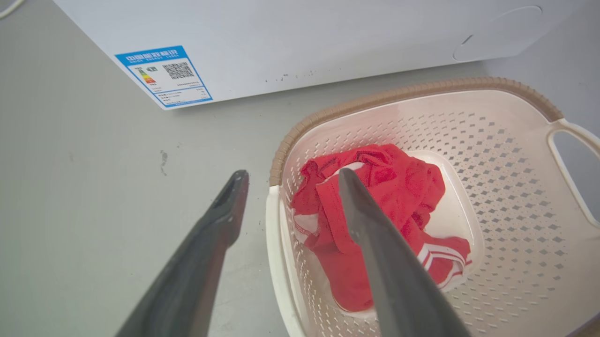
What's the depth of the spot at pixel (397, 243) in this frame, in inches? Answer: around 2.6 inches
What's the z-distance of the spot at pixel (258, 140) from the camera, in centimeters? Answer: around 35.8 centimeters
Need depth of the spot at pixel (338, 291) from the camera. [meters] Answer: around 0.257 meters
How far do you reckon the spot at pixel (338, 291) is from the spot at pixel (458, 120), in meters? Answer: around 0.247 meters
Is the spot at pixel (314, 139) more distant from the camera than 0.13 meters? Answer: yes
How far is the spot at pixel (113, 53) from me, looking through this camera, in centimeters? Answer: around 23.4 centimeters
